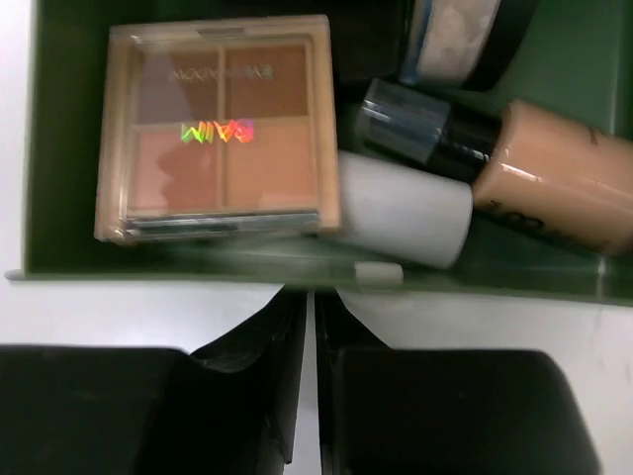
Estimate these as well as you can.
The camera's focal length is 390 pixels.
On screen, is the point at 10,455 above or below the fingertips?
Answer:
The point at 10,455 appears below the fingertips in the 2D image.
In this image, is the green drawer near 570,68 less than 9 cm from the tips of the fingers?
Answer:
no
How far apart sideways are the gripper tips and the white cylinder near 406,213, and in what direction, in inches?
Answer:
It comes to 1.2 in right.
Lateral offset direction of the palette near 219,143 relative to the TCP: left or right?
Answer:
left
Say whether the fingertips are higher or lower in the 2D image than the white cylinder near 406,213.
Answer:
In the 2D image, the fingertips appear lower than the white cylinder near 406,213.
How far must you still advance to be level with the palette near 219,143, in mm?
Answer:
The palette near 219,143 is 11 mm ahead.
